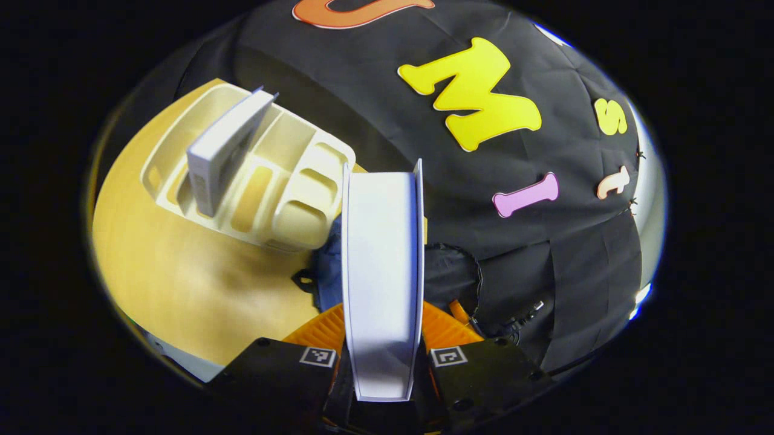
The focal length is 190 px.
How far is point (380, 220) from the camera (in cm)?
9.3
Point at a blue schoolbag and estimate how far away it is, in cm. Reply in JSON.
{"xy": [329, 272], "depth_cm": 43.6}
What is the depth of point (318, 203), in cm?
32.4
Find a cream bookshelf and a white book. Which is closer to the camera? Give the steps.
Cream bookshelf: pixel (290, 181), depth ≈ 28.4 cm
White book: pixel (381, 266), depth ≈ 9.0 cm
Comparison: 9.0 < 28.4
Answer: white book
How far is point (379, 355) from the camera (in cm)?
8.1
